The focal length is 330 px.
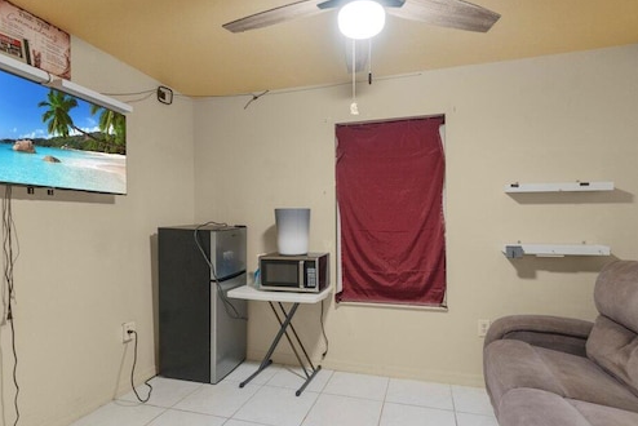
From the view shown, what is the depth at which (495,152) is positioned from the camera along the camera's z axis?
248 cm

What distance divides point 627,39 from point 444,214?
5.33 feet

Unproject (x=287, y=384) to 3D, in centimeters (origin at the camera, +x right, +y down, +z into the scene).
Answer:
(-24, 135, 259)

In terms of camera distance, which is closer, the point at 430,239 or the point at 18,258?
the point at 18,258

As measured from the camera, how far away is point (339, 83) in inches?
114

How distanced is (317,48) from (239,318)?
2.25 metres

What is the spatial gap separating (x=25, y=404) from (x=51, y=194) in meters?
1.20

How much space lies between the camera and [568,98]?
233 cm

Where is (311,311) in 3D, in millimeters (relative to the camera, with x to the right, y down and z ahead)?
(-50, 873, 2907)

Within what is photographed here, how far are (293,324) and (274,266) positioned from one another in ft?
2.22

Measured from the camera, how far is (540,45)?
2.24 meters

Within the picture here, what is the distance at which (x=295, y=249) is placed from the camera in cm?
267

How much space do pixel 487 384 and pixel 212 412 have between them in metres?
1.78

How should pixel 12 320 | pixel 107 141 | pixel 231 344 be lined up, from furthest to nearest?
pixel 231 344 → pixel 107 141 → pixel 12 320

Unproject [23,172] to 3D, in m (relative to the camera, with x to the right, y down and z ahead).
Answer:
(-1.52, -0.21, 1.83)

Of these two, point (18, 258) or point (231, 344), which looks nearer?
point (18, 258)

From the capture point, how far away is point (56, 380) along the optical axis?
2.08 m

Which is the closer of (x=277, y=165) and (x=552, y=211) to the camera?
(x=552, y=211)

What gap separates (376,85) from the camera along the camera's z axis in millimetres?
2796

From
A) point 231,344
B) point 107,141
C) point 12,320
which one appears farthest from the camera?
point 231,344

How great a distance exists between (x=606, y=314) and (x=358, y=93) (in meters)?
2.33

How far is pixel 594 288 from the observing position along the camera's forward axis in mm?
2028

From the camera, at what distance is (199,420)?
6.98ft
